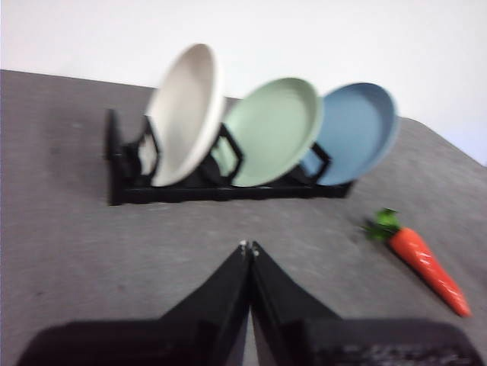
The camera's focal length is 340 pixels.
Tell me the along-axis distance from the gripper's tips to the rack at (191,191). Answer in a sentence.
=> Ignoring sideways offset, the rack at (191,191) is ahead of the fingertips along the approach axis by 0.333 metres.
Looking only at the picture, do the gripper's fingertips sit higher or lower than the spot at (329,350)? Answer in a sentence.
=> The gripper's fingertips are higher in the picture.
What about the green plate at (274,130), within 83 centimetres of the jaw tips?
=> yes
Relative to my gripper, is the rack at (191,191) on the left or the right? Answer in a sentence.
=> The side of the gripper that the rack at (191,191) is on is the left.
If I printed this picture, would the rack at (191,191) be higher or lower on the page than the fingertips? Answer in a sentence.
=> In the picture, the rack at (191,191) appears higher than the fingertips.
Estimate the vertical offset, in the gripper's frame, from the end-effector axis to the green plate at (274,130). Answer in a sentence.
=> The TCP, moving up or down in gripper coordinates to center on the green plate at (274,130), needs to go 0.044 metres down.
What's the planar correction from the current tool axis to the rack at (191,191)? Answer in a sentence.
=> The sideways and vertical offset from the gripper's axis to the rack at (191,191) is 0.081 metres left and 0.108 metres down.
